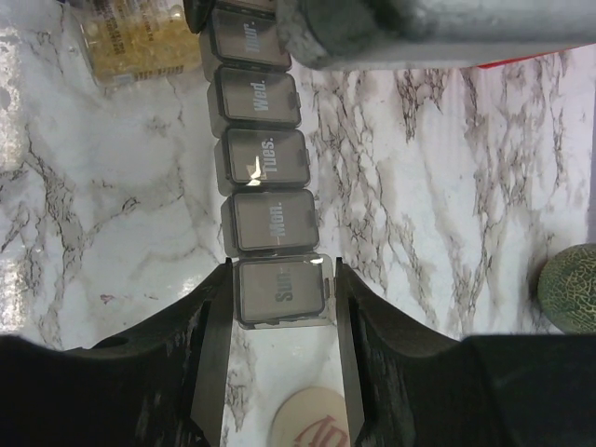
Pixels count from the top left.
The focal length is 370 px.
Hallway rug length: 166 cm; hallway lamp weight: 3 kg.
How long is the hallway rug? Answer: The hallway rug is 166 cm long.
how far is the point at (265, 158) off the gripper centerline, left or right? Answer: left 0.9 centimeters
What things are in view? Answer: Pill organizer, yellowish container, silvery object, round green object, pale disc, black gripper fingers, marbled surface.
camera to the point at (265, 158) distance pls Answer: 16.3 centimeters
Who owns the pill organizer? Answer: Can't tell from the photo.
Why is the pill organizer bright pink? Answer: It isn't pink; the pill organizer is grey.
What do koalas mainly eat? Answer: Koalas mainly eat eucalyptus leaves.
